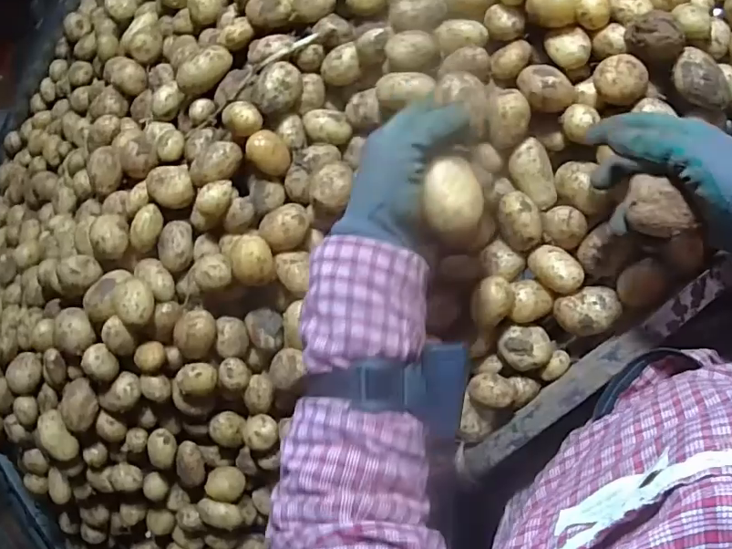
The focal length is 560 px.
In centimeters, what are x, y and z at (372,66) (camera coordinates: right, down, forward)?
(0.1, -22.2, 56.6)

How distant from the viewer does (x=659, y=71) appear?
439mm

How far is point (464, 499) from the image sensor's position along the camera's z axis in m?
0.563

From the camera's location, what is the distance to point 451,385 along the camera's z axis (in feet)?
1.273

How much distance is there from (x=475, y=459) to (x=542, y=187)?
290 mm

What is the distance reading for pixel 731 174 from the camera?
0.310 meters

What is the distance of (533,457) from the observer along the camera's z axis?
52.5 centimetres

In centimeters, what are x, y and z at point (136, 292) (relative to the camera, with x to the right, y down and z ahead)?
(-24.5, 0.9, 56.6)

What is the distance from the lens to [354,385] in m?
0.385

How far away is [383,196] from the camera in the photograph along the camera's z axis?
0.408 m

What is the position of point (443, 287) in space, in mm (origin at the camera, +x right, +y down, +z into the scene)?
(76, 13, 551)

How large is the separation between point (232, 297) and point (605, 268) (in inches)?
15.50

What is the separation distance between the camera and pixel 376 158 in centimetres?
41.6

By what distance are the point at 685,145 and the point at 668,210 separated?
49 millimetres

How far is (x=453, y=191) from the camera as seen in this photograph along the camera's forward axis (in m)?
0.411
